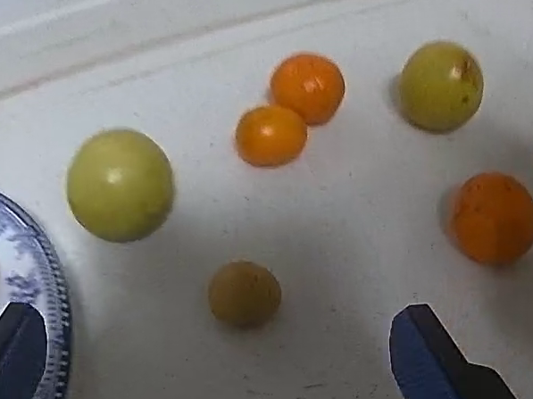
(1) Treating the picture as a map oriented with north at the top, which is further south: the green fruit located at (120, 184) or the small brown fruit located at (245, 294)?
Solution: the small brown fruit
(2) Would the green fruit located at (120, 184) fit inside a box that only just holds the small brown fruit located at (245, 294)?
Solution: no
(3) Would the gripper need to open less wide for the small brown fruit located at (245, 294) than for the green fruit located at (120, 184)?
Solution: yes
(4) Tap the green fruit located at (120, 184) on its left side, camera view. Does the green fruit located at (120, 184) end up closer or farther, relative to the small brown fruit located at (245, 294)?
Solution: closer
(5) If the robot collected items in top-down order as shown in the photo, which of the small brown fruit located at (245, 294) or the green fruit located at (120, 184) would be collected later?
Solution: the small brown fruit
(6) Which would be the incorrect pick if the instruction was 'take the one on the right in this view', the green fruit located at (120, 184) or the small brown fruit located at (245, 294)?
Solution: the green fruit
